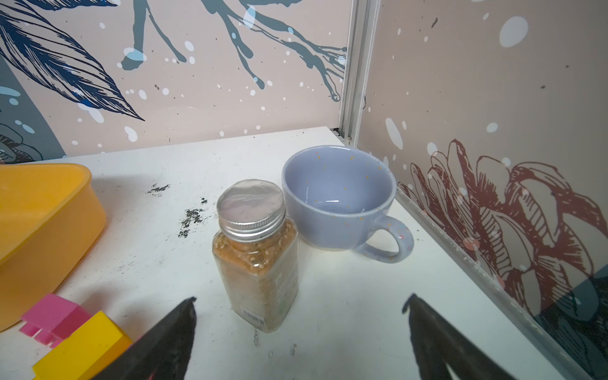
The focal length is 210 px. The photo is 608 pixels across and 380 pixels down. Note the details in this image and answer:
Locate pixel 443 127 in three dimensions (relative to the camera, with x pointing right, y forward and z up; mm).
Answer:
(193, 292, 76)

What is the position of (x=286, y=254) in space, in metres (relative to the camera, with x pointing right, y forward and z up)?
(-0.011, 0.146, -0.043)

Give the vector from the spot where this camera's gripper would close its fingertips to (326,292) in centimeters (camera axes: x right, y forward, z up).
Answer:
(2.3, 11.1, -4.6)

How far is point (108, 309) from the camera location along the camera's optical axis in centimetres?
19.0

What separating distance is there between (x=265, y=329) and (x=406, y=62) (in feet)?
1.267

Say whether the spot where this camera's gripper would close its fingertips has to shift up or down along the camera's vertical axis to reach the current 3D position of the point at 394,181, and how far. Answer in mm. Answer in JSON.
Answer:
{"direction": "up", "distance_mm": 55}

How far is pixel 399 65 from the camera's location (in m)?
0.351

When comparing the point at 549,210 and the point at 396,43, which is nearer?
the point at 549,210

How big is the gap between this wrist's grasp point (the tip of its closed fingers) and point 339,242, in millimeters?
112

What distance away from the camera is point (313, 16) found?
402 mm

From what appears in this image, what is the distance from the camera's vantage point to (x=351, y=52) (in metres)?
0.444

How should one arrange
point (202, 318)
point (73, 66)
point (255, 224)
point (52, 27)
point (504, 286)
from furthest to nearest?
1. point (73, 66)
2. point (52, 27)
3. point (504, 286)
4. point (202, 318)
5. point (255, 224)

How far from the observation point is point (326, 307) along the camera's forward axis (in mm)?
196

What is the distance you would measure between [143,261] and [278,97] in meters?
0.365

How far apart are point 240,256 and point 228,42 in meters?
0.393

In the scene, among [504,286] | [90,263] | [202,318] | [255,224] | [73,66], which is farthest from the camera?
[73,66]

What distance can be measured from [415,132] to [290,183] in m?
0.237

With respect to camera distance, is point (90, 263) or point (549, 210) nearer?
point (549, 210)

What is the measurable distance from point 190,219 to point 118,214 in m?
0.097

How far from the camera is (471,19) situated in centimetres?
23.7

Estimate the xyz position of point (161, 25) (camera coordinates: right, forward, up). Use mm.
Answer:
(-231, 348, 246)

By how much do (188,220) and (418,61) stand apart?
15.10 inches

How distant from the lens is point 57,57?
0.331m

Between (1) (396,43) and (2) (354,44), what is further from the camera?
(2) (354,44)

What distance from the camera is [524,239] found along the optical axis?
0.224 m

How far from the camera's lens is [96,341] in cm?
14.6

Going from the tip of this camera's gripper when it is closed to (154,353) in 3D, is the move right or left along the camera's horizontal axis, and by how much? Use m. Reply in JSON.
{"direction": "left", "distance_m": 0.046}
